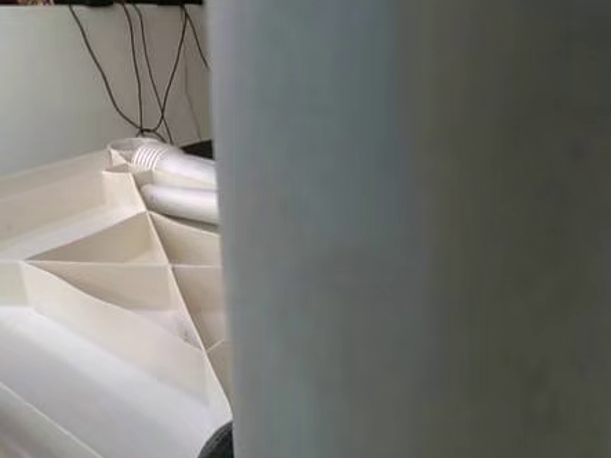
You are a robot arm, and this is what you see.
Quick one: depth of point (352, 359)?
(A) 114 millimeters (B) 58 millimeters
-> (B)
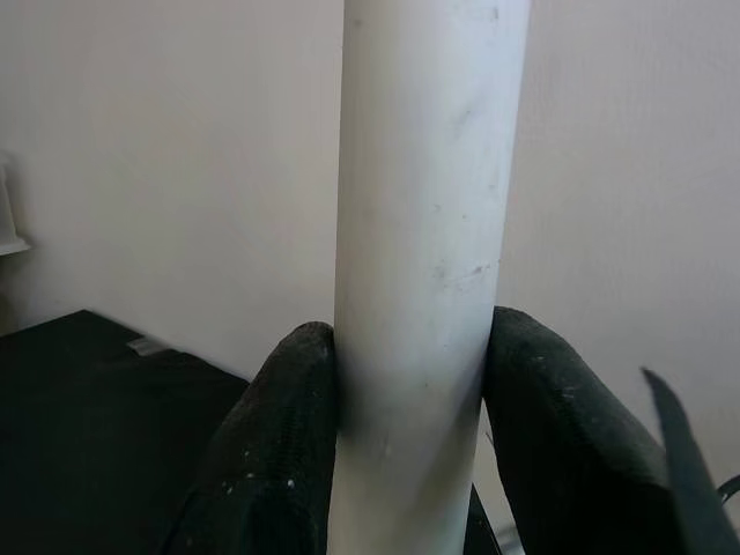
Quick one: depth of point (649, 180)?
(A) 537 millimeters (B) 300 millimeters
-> (B)
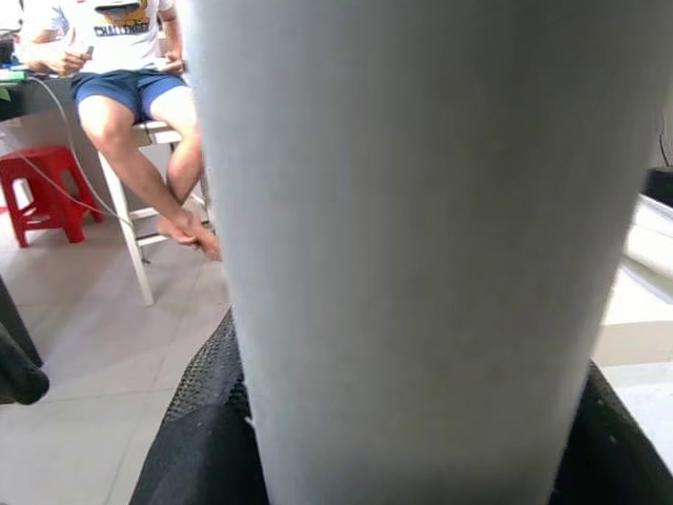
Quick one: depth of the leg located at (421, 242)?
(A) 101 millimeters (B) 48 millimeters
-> (B)
